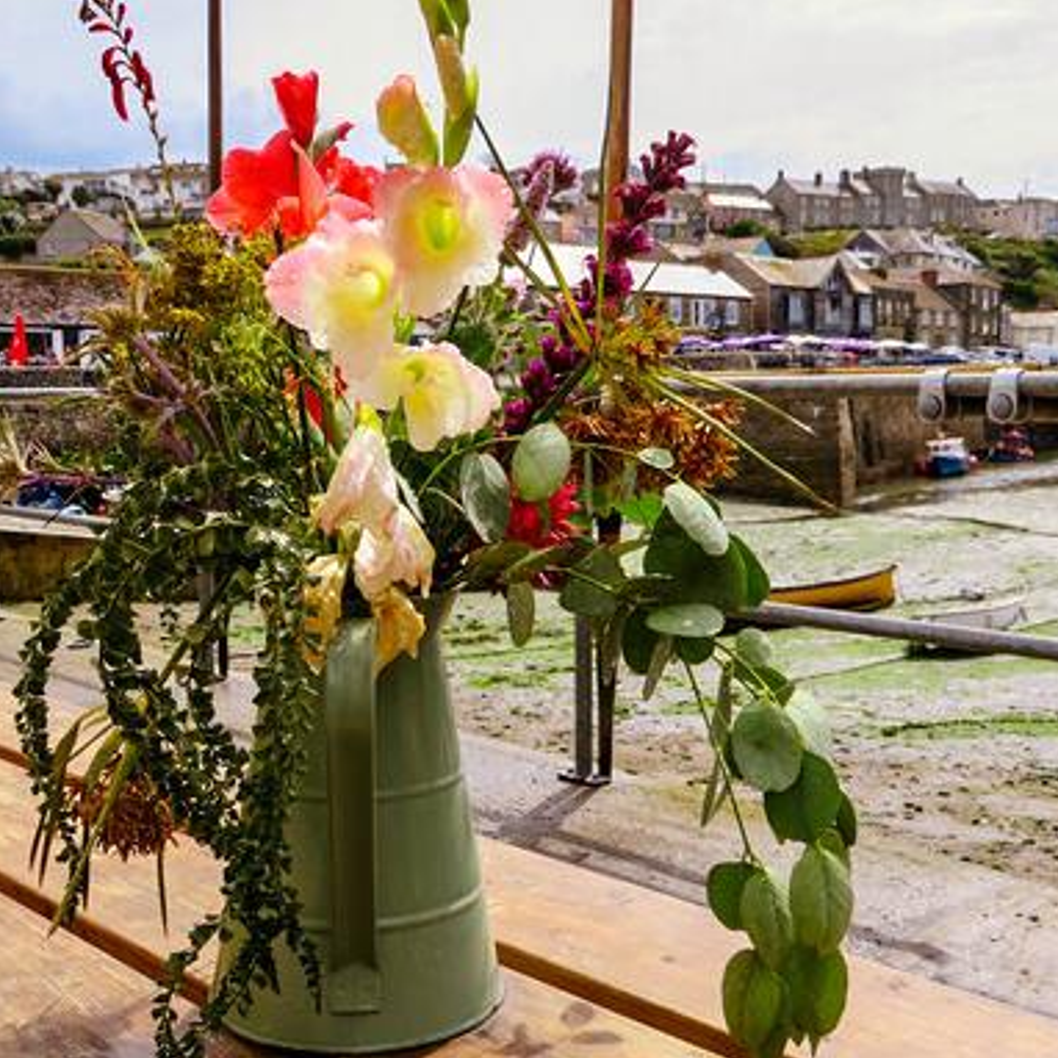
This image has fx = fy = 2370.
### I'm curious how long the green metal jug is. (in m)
Roughly 0.25 meters

